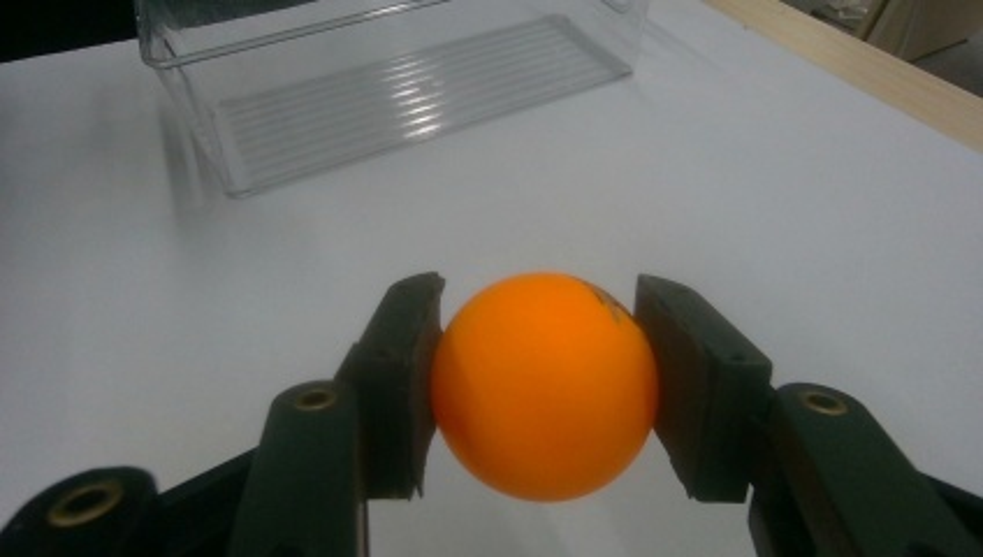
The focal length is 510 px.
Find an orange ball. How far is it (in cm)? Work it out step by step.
Position in the image: (543, 377)
Edge pixels: (544, 275), (544, 500)
Span in pixels = 500 − 275 = 225 px
Actual span ≈ 3.6 cm
Distance = focal length × actual span ÷ span in pixels = 510 × 3.6 ÷ 225 = 8.2 cm
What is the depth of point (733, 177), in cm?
26.1
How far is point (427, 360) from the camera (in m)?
0.083
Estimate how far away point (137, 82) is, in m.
0.327
